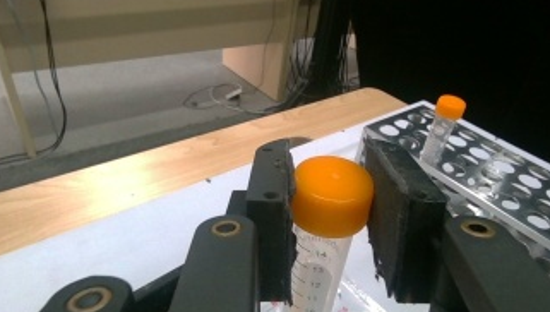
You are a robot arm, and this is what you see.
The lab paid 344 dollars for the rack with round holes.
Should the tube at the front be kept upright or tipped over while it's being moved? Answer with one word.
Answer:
Upright
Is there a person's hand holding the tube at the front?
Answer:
No, it is between the fingers of a gripper.
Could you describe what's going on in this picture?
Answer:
A dark two-fingered gripper is positioned around a capped plastic tube with printed markings, above a wooden table partly covered in white. Another capped tube stands in a metallic rack full of round holes to the right. In the background there are loose cables and a grey floor.
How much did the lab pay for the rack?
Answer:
344 dollars
Estimate the distance between the camera and the orange cap at (333, 194). (Unit: cm)
Answer:
9.2 centimeters.
The surface at (208, 196): less than 21 centimeters from camera? (Y/N)
Answer:
N.
